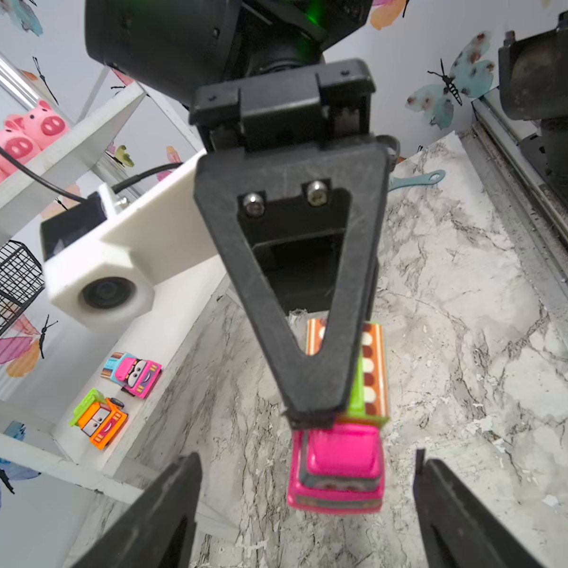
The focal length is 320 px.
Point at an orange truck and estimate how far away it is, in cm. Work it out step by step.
Pixel: (102, 417)
Edge pixels: (81, 402), (117, 431)
Size in pixels = sqrt((117 - 81)^2 + (431 - 402)^2) = 46 px
Physical size: about 4.0 cm
Distance = focal length * physical size / size in pixels = 320 * 4.0 / 46 = 27.8 cm
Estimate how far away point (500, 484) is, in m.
0.230
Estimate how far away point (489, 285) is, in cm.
33.7
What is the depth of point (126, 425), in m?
0.270
